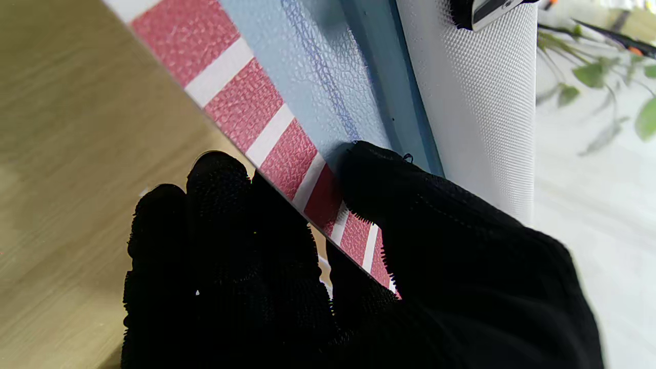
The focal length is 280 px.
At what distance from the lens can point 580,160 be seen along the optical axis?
589 millimetres

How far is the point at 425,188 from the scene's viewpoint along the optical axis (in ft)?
0.23

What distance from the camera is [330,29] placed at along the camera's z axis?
89 millimetres

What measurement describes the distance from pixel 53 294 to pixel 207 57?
161 millimetres

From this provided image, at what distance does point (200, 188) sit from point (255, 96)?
0.097ft

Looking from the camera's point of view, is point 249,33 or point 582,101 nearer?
point 249,33

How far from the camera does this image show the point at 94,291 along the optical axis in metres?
0.17

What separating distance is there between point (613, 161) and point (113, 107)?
0.84 m

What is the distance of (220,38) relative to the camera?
0.06 metres

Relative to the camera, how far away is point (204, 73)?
0.204 feet

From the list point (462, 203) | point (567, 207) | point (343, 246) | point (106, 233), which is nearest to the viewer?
point (462, 203)

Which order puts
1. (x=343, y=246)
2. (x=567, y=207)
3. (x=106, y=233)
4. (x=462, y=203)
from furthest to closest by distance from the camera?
1. (x=567, y=207)
2. (x=106, y=233)
3. (x=343, y=246)
4. (x=462, y=203)

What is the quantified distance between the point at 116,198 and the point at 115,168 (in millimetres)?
19

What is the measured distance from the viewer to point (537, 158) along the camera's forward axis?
1.994 feet

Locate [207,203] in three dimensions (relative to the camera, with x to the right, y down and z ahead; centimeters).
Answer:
(-3.1, 0.5, 7.7)

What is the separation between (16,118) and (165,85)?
0.181 ft

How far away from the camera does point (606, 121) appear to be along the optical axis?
1.994 feet

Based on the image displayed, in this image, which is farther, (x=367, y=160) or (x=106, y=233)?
(x=106, y=233)

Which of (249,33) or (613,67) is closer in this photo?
(249,33)

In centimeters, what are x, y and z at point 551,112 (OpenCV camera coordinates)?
(53.6, -16.9, 63.7)

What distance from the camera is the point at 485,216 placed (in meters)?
0.06

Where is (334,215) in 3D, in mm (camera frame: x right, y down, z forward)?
(6, 11, 103)

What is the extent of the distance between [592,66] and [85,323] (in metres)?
1.01
